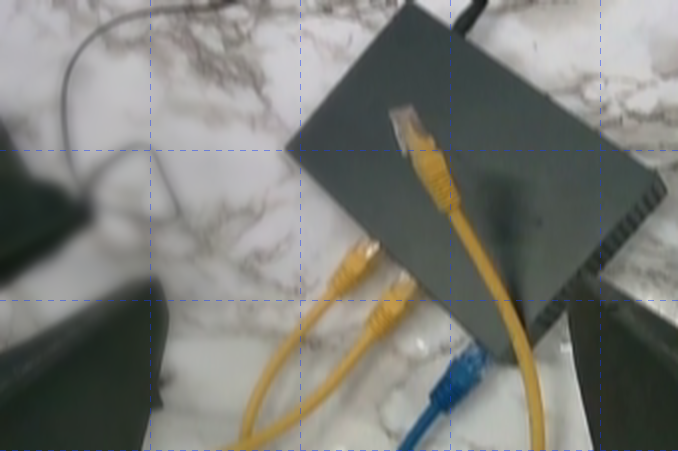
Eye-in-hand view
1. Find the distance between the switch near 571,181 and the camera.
32.4 centimetres
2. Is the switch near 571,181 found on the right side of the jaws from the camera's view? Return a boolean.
True
